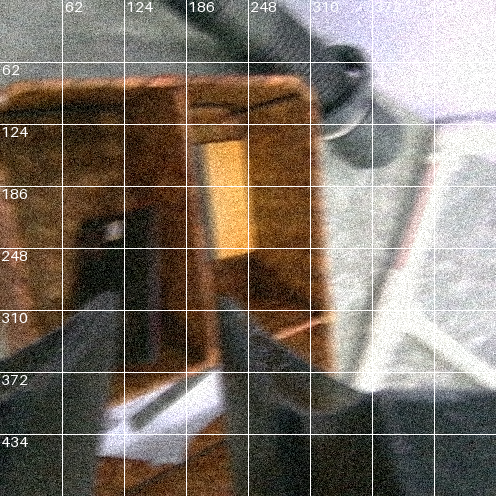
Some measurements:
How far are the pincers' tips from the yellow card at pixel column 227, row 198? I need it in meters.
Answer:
0.194m
